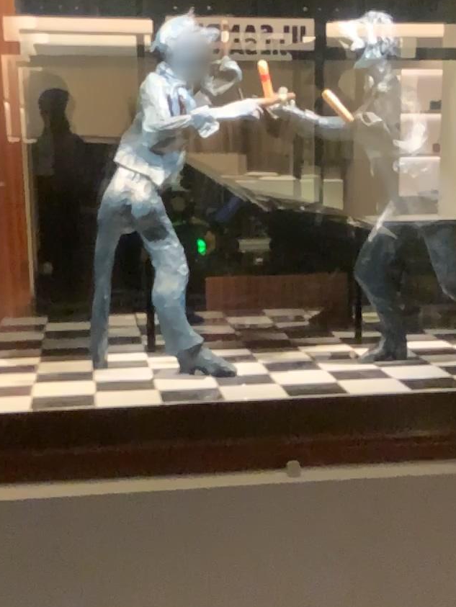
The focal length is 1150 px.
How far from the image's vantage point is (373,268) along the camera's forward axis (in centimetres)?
305

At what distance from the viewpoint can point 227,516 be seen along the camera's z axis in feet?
8.42

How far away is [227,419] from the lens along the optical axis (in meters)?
2.69

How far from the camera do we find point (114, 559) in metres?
2.55

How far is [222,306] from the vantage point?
3.75m

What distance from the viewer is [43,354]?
3069 millimetres

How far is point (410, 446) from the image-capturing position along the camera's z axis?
8.90 ft

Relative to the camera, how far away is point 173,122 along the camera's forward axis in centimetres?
262

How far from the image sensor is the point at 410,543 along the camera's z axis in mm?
2635
